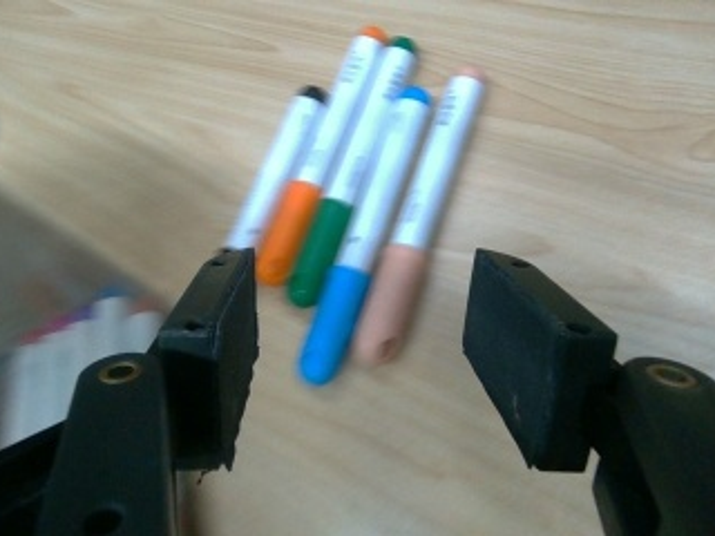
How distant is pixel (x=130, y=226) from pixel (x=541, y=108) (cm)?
about 20.5 centimetres
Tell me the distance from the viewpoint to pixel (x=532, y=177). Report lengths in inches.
about 8.0 inches
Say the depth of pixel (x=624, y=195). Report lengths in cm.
about 19.4 centimetres
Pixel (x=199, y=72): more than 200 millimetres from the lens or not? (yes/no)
yes
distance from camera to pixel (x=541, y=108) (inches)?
about 8.4 inches
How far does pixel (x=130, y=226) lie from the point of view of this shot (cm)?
about 24.6 centimetres
